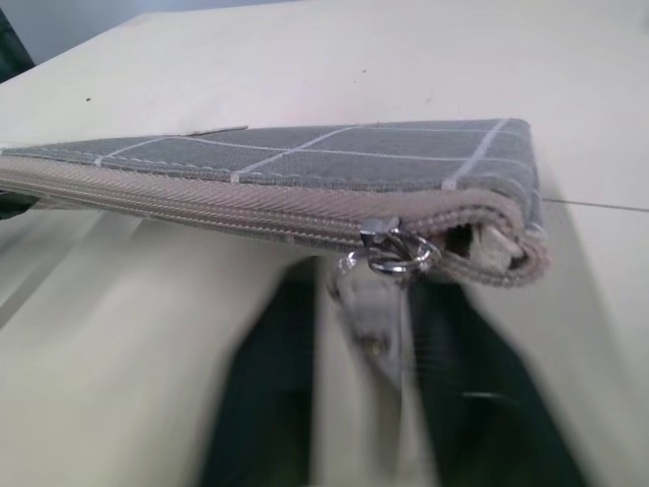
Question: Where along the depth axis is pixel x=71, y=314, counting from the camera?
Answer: ~20 centimeters

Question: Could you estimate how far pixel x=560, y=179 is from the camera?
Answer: ~21 centimeters

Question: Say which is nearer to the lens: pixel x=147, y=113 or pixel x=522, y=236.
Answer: pixel x=522, y=236

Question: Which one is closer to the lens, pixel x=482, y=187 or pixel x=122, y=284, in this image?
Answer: pixel x=482, y=187

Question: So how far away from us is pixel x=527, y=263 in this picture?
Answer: ~8 centimeters

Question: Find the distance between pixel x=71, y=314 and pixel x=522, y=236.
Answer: ~21 centimeters

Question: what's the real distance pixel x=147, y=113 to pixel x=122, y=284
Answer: ~23 centimeters

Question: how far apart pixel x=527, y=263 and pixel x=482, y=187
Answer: ~2 centimeters

